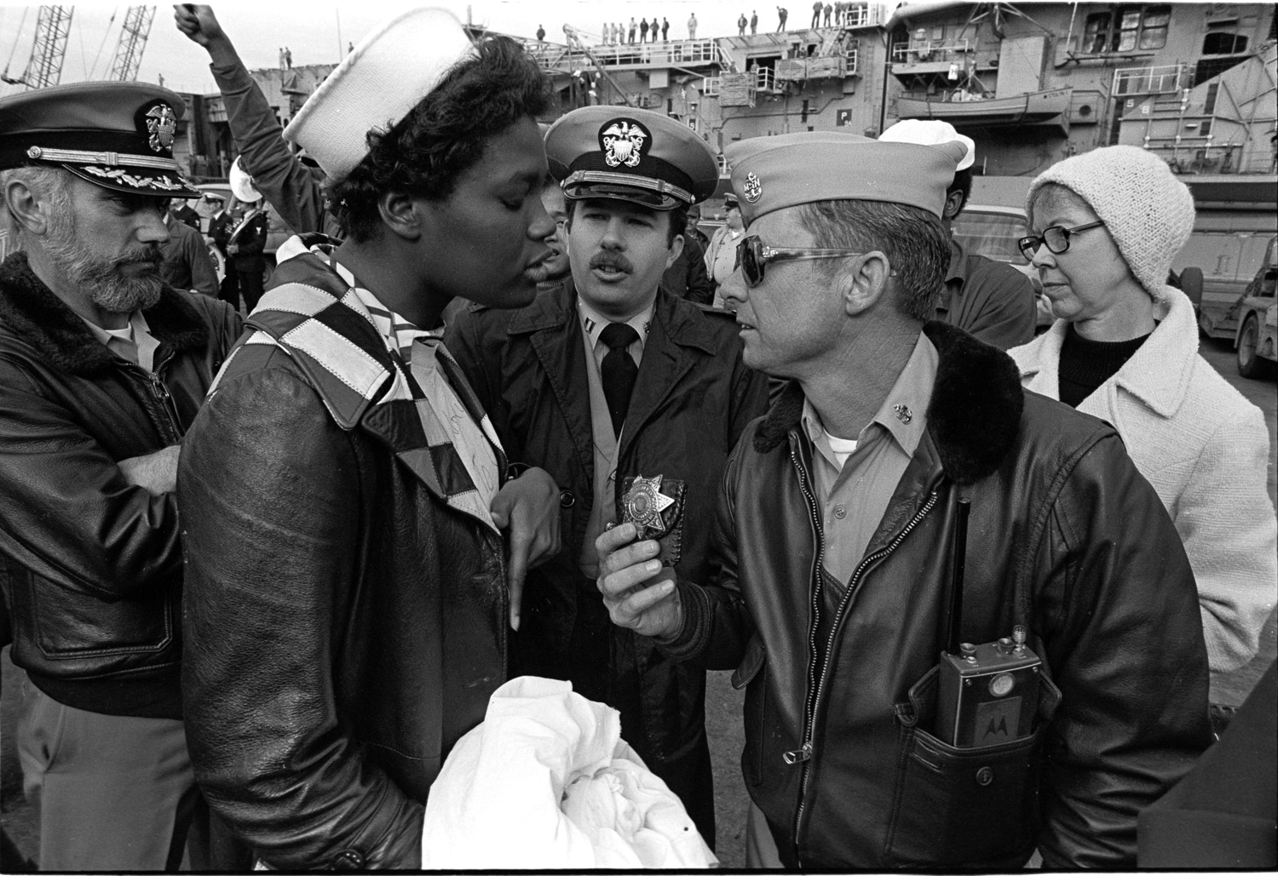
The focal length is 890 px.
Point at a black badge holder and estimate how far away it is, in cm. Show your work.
Position in the image: (654, 512)
Opposite edges: (636, 475), (677, 563)
Size in the image = sqrt((677 - 636)^2 + (563 - 475)^2) = 97 px
Actual size ≈ 9.0 cm
Depth = focal length * actual size / size in the image = 890 * 9.0 / 97 = 82.6 cm
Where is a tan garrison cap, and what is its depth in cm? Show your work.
Position in the image: (838, 170)
Opposite edges: (733, 170), (953, 170)
Size in the image = 953 - 733 = 220 px
Actual size ≈ 20.6 cm
Depth = focal length * actual size / size in the image = 890 * 20.6 / 220 = 83.3 cm
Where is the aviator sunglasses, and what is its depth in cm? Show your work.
Position in the image: (766, 254)
Opposite edges: (736, 260), (894, 271)
Size in the image = sqrt((894 - 736)^2 + (271 - 260)^2) = 158 px
Actual size ≈ 15.6 cm
Depth = focal length * actual size / size in the image = 890 * 15.6 / 158 = 87.9 cm
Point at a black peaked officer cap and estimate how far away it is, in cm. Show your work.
Position in the image: (630, 157)
Opposite edges: (546, 140), (717, 174)
Size in the image = sqrt((717 - 546)^2 + (174 - 140)^2) = 174 px
Actual size ≈ 25.6 cm
Depth = focal length * actual size / size in the image = 890 * 25.6 / 174 = 130.9 cm
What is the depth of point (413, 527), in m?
0.689
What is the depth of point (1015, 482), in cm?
72.0
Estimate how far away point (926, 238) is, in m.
0.845
